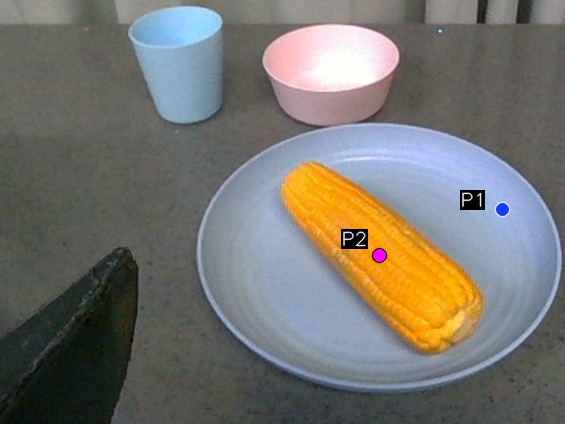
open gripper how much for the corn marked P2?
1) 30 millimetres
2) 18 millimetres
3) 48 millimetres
3
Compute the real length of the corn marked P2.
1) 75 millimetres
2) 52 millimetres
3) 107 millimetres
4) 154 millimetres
4
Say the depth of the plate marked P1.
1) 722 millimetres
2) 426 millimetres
2
